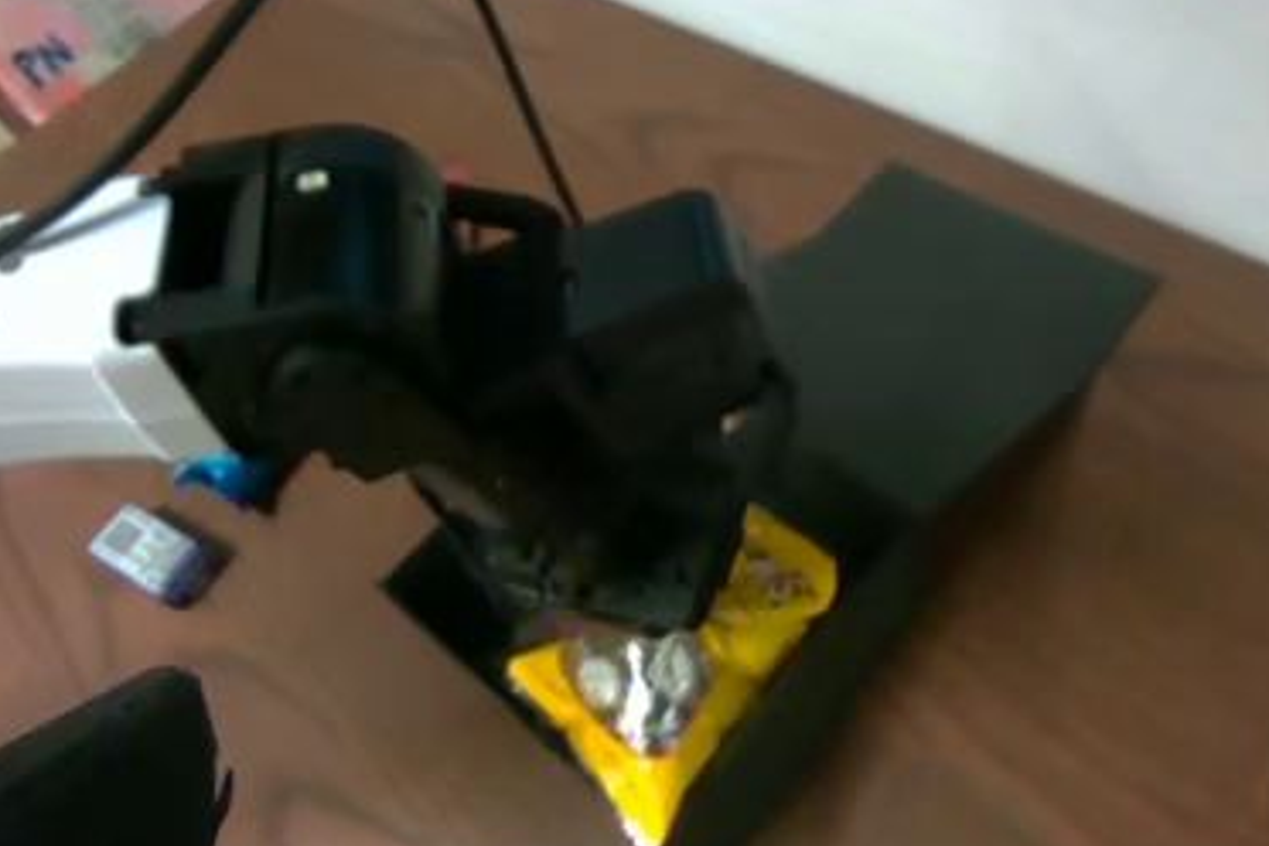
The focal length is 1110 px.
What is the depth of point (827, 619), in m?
0.493
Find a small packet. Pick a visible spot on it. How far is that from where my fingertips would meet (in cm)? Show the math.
Where the fingertips would meet: pixel (734, 752), depth ≈ 9.5 cm
Small packet: pixel (646, 697), depth ≈ 47.4 cm
Ahead = object depth - fingertip depth = 47.4 - 9.5 = 37.9 cm
Right of the fingertips ≈ -3.8 cm
Down from the fingertips ≈ 11.6 cm
Total distance = √(ahead² + right² + down²) = √(37.9² + (-3.8)² + 11.6²) = 39.8 cm
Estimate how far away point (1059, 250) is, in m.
0.682
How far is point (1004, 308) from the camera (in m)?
0.663
